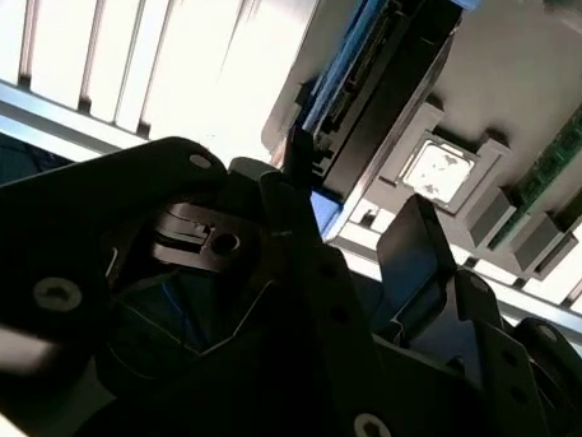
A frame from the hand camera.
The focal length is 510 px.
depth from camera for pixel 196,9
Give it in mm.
about 291 mm
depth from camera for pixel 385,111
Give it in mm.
about 150 mm
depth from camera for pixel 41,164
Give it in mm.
about 1356 mm
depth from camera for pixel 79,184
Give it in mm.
about 87 mm
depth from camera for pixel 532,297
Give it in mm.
about 356 mm
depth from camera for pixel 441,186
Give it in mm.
about 302 mm
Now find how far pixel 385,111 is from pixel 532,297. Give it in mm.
about 269 mm
